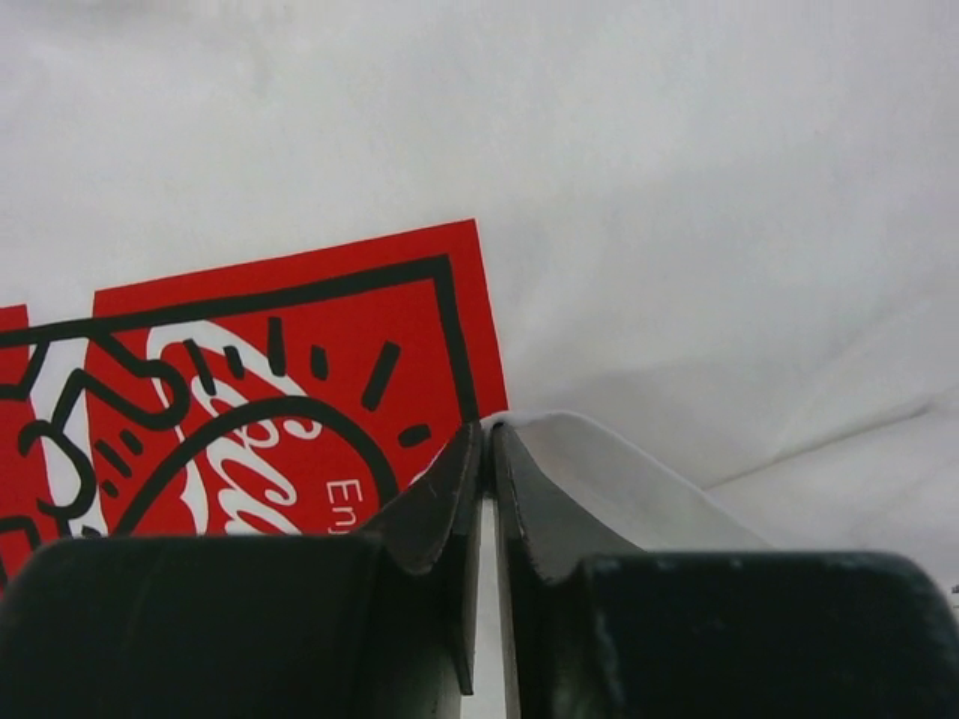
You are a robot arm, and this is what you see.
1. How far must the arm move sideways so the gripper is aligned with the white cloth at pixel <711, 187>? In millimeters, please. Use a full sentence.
For the fingers to line up with the white cloth at pixel <711, 187>, the hand should shift 65 millimeters right.
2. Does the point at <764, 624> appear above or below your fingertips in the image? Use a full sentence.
In the image, the point at <764, 624> is below the fingertips.
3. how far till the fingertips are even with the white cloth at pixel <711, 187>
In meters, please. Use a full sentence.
Moving straight along its axis, the tool tip reaches the level of the white cloth at pixel <711, 187> after 0.067 meters.
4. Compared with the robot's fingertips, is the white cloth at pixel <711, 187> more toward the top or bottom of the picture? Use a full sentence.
The white cloth at pixel <711, 187> is closer to the top edge than the robot's fingertips.
